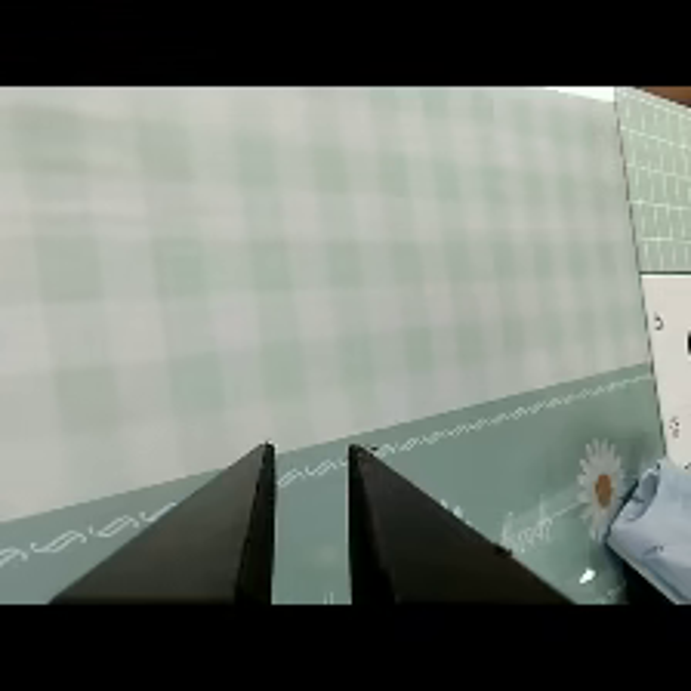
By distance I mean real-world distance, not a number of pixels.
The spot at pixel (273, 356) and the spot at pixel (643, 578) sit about 58.5 centimeters from each other.
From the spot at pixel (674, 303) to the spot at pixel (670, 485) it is 29.3 centimeters.
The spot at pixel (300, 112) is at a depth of 58.3 centimeters.
